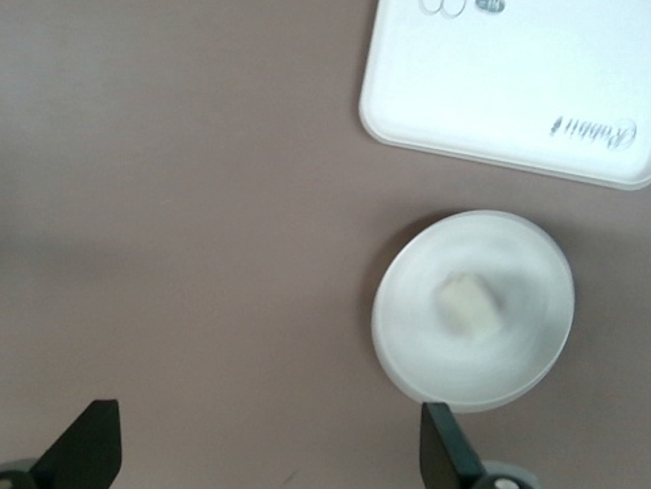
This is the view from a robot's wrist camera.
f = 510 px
Depth reading at the surface at 616,148, in inches?

about 20.0 in

I want to know how far the surface at 484,36 is from the surface at 173,414. Measure in inches.

about 18.6 in

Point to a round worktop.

No round worktop in view, so I can't say.

Give a pixel on a plate, and its distance along the optical axis in inches.

419,339, 20.4 in

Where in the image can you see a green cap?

I can't answer that: there isn't a green cap in the photo.

